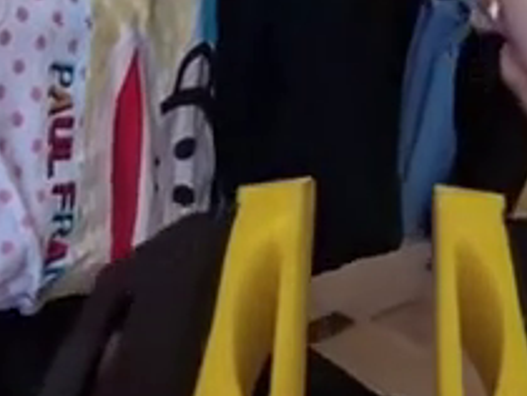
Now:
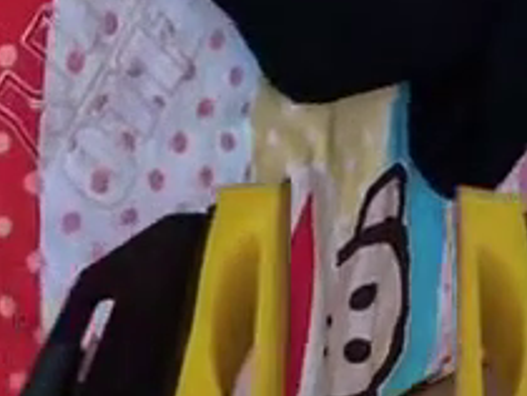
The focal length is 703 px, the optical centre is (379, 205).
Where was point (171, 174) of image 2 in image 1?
[33, 12]
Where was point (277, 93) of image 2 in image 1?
out of view
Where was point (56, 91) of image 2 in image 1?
out of view
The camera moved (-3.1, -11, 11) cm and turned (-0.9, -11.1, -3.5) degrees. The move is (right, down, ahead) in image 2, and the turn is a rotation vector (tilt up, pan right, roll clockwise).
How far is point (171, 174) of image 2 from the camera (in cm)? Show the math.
Match in image 1: (33, 12)
Lens distortion: too large to triangulate
Depth ≈ 27.2 cm
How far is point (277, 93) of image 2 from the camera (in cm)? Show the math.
Match in image 1: out of view, so can't triangulate
Depth ≈ 31.2 cm
